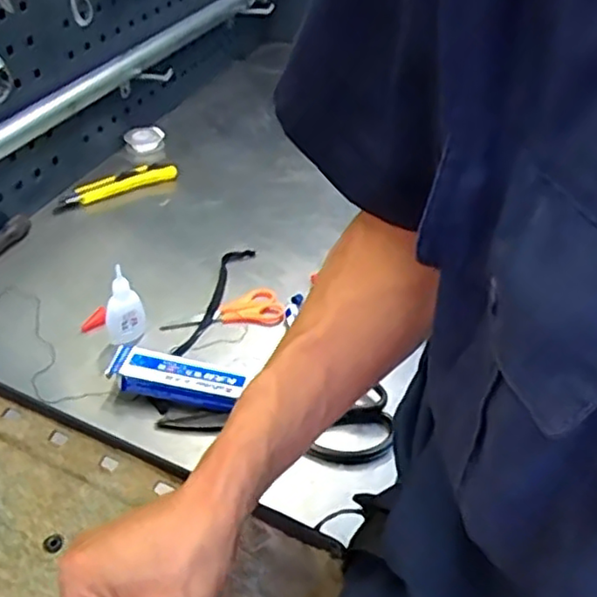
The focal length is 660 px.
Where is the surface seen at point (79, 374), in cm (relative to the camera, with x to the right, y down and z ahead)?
(-20.9, 7.3, 60.7)

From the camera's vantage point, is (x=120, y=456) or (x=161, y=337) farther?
(x=161, y=337)

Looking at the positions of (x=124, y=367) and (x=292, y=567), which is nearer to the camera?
(x=292, y=567)

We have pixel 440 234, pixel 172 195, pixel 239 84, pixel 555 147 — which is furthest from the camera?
pixel 239 84

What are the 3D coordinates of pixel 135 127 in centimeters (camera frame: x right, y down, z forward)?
(-26.0, -26.6, 104.9)

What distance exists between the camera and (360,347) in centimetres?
39.8

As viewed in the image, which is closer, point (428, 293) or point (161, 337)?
point (428, 293)

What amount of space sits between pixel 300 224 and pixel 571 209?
62.6 cm

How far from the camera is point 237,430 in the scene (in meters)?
0.365

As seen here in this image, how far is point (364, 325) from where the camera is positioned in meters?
0.401

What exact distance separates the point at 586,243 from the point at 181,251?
616 millimetres

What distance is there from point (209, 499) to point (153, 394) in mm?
246

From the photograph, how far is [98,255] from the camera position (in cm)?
77.5

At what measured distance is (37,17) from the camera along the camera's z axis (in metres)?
0.790

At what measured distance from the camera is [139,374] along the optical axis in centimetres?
57.0

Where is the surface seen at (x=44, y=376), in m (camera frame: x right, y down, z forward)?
(-0.241, 0.074, 0.598)

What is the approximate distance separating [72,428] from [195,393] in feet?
0.392

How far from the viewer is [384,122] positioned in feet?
1.125

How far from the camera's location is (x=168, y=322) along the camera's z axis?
2.212 feet

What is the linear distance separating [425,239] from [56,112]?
2.212 ft

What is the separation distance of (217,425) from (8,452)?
173mm

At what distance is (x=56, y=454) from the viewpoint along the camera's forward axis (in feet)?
1.541

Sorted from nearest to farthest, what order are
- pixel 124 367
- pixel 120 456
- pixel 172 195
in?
1. pixel 120 456
2. pixel 124 367
3. pixel 172 195
